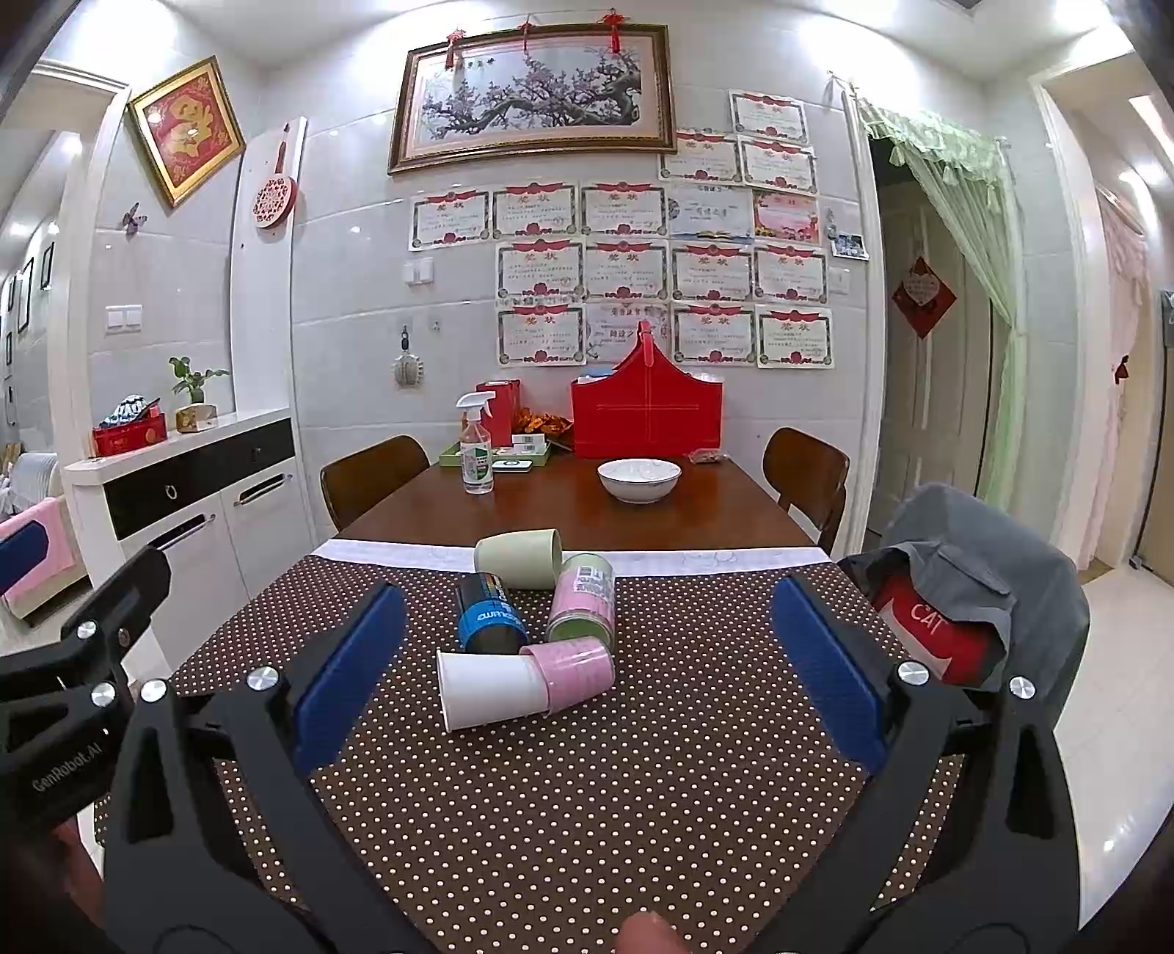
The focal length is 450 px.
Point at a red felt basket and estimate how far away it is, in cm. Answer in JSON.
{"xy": [646, 410], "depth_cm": 120.3}
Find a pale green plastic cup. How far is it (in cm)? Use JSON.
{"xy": [517, 557], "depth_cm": 54.0}
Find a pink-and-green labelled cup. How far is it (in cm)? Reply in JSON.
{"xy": [582, 599], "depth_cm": 42.7}
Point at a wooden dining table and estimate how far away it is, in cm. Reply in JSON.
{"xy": [557, 505], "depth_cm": 87.2}
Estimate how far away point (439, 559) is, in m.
0.640
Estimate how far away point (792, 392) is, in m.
1.374
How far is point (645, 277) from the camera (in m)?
1.303
